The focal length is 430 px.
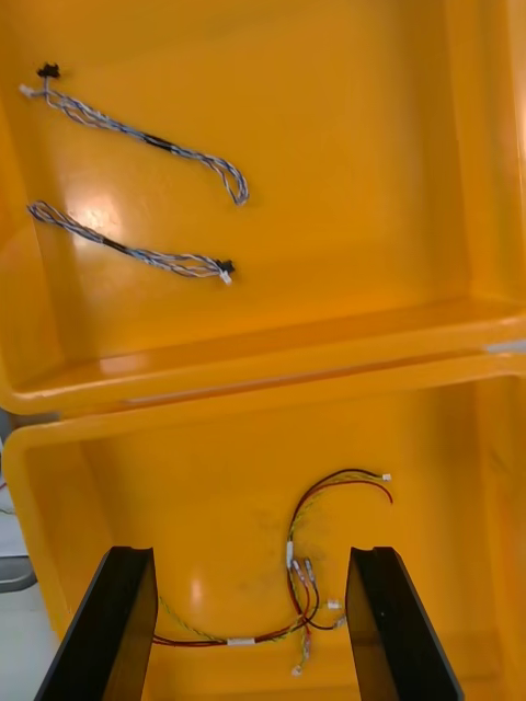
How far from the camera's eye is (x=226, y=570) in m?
0.352

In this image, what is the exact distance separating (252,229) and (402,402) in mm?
165

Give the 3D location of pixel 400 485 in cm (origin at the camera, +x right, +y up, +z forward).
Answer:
(11.2, -10.3, 32.7)

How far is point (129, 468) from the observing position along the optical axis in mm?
343

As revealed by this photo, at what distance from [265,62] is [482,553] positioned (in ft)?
1.281

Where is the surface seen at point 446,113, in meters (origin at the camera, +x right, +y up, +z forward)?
(0.126, 0.155, 0.280)

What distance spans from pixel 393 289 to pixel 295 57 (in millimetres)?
167

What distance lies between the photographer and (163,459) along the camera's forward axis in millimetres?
339

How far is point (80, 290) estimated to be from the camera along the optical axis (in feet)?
1.048

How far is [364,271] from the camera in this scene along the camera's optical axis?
0.301 m

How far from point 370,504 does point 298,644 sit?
0.141 metres

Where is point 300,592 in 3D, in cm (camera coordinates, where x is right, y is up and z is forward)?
(3.8, -19.7, 34.9)

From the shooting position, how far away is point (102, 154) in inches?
11.79

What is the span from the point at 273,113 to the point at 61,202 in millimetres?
161

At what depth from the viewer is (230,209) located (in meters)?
0.300

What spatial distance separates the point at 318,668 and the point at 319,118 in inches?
16.94

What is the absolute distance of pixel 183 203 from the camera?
302 millimetres

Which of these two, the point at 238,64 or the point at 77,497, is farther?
the point at 77,497

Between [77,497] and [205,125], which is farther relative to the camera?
[77,497]

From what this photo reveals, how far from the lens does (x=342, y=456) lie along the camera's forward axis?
0.326 m
